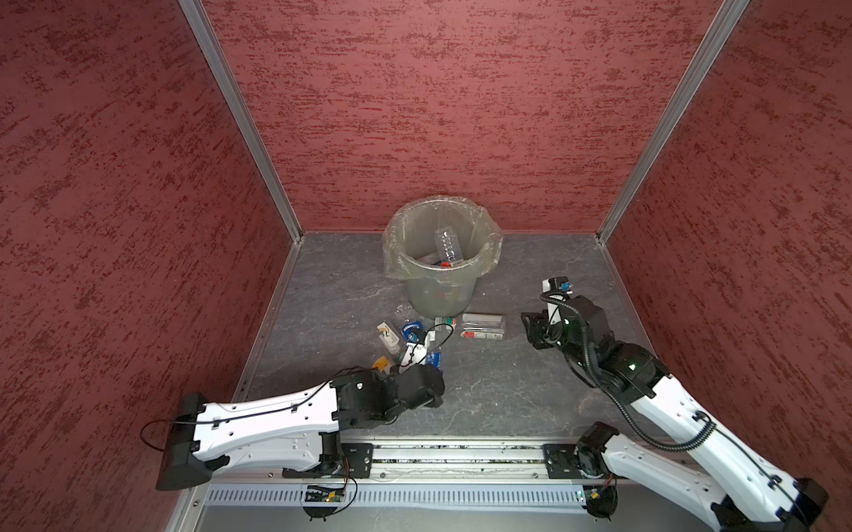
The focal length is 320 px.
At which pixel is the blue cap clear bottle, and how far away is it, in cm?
(447, 239), 99.9 cm
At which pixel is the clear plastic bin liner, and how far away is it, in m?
(460, 243), 0.982 m
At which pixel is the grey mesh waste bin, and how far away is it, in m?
(460, 243), 0.982 m
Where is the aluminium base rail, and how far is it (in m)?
(404, 464), 0.765 m
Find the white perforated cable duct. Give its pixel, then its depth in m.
(362, 499), 0.716 m
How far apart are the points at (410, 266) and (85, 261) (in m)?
0.573
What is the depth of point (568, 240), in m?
1.224
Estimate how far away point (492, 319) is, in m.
0.977
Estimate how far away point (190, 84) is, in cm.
73.7
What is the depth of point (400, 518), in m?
0.693
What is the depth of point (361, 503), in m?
0.712
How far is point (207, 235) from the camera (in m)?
0.793
